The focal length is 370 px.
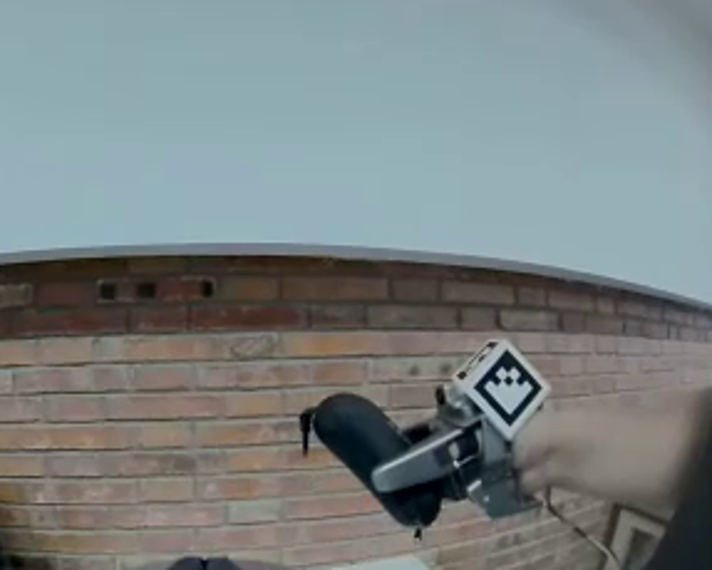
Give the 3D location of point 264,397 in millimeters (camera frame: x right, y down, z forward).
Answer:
(-172, 221, 710)

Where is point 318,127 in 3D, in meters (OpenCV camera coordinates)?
(-0.052, -0.279, 0.684)

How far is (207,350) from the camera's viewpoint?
2.210ft

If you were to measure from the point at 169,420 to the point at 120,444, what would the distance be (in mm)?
114

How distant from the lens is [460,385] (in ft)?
1.230

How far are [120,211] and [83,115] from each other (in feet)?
0.631

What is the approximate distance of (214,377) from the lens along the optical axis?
0.672 metres

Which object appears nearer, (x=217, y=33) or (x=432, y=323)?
(x=217, y=33)

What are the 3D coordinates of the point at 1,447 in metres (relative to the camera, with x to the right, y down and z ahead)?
(-0.665, 0.296, 0.451)

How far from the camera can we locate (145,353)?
2.032 ft

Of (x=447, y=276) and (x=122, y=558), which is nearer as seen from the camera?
(x=122, y=558)

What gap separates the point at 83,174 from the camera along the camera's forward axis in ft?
1.624

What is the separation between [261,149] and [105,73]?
306 mm

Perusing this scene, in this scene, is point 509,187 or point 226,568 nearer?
point 226,568

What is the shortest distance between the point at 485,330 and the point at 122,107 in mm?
896

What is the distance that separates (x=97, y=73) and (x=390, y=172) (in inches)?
21.31

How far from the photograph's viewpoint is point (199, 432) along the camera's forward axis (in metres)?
0.643

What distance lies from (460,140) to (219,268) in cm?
55.3

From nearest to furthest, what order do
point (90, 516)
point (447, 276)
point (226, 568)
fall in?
point (226, 568)
point (90, 516)
point (447, 276)

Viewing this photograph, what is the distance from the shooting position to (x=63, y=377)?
1.766ft

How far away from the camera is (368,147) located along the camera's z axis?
2.367 feet

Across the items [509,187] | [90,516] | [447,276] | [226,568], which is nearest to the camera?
[226,568]

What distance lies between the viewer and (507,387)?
36.0cm
